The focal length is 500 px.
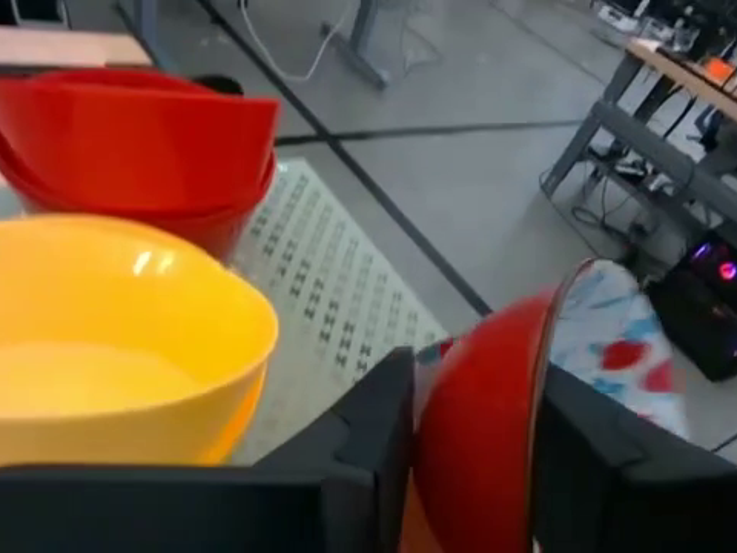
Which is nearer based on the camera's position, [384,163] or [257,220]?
[257,220]

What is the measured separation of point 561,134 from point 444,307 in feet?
7.031

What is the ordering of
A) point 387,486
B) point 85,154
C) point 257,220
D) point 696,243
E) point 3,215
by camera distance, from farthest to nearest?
1. point 696,243
2. point 257,220
3. point 3,215
4. point 85,154
5. point 387,486

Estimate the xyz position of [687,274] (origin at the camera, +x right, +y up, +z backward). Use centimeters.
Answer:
(138.3, 1.0, -204.8)

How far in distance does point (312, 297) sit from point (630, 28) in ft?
19.631

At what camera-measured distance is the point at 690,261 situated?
2.036 meters

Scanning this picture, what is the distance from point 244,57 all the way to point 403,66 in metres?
1.079

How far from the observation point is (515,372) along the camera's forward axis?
0.075 metres

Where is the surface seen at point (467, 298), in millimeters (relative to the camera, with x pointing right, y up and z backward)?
(381, -85, -1876)

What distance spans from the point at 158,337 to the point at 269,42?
9.881 ft

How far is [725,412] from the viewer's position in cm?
182.8

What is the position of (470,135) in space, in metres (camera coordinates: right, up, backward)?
(0.596, 0.813, -2.847)

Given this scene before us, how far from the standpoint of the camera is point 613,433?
6.4 cm

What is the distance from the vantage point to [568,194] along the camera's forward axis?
107.99 inches

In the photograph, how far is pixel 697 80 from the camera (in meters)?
1.760

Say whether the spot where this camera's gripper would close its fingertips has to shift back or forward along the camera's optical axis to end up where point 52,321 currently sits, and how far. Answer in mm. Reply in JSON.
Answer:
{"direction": "forward", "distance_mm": 60}

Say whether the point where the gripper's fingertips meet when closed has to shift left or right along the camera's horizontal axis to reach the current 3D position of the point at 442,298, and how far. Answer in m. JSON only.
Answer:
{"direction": "right", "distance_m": 0.261}

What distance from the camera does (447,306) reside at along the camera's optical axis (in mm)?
1814

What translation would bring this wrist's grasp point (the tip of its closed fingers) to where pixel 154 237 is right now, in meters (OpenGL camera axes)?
(-0.095, 0.033, -0.075)

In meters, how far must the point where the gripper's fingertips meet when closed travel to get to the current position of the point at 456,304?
1.758

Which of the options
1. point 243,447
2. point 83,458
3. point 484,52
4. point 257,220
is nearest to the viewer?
point 83,458

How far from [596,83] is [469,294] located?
11.521 feet

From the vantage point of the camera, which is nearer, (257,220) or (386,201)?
(257,220)

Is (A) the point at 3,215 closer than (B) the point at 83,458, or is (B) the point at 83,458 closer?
(B) the point at 83,458

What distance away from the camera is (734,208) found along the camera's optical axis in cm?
198.4

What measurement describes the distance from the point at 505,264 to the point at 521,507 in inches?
82.88

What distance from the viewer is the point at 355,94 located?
2.743 metres
